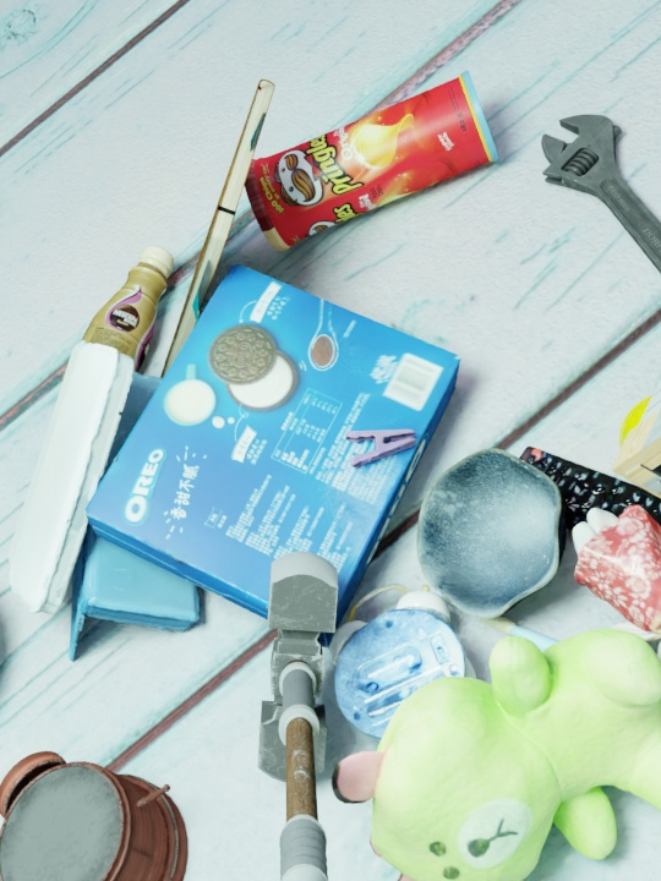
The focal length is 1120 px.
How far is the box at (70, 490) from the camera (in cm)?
89.7
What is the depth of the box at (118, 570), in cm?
93.4
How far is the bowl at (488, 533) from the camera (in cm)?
75.4
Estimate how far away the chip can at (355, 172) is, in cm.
99.9
